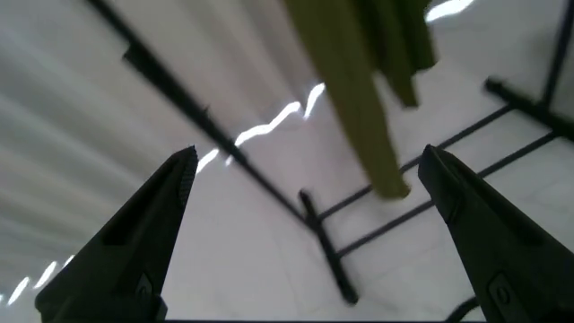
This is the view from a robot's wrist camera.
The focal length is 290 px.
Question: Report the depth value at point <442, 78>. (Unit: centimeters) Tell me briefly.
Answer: Point <442, 78> sits 105.2 centimeters from the camera.

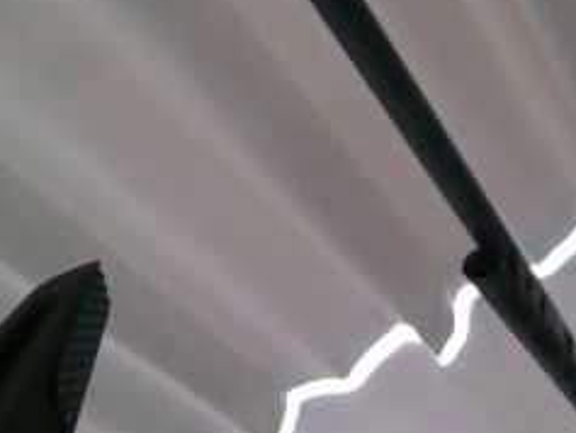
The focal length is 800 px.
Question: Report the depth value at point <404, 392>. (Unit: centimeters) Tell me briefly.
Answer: Point <404, 392> sits 138.7 centimeters from the camera.

